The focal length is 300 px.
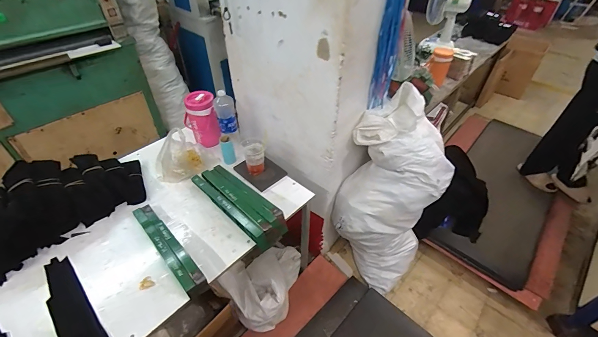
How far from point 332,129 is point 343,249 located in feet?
3.246

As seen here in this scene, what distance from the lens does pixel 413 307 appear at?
63.83 inches

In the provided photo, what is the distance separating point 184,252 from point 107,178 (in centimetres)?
51.9

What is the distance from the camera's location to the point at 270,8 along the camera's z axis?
3.391ft

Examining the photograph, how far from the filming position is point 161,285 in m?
0.987

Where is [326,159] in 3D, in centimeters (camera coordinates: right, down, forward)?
(12.4, -3.9, 133.1)

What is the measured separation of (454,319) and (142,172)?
69.39 inches

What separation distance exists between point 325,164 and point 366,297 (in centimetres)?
74.4

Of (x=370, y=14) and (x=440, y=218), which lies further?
(x=440, y=218)

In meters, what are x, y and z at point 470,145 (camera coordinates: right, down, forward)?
(1.374, -0.185, 2.394)

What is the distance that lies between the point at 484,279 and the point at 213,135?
170.2 cm

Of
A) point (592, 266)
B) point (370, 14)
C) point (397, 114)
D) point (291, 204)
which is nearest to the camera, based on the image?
point (370, 14)

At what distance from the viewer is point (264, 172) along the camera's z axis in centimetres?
135.3

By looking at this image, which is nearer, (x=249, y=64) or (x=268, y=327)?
(x=249, y=64)

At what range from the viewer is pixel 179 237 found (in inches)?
44.44

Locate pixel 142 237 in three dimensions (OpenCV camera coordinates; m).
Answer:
(-0.578, 0.256, 1.102)

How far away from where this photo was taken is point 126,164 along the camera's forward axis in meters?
1.297

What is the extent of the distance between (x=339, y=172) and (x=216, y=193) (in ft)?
1.944

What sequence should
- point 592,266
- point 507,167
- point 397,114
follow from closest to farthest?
point 397,114, point 592,266, point 507,167

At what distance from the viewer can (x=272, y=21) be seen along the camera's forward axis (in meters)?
1.064

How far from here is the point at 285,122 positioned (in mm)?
1386

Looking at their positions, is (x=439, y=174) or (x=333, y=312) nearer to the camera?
(x=439, y=174)

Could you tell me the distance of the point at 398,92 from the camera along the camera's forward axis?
136.5cm
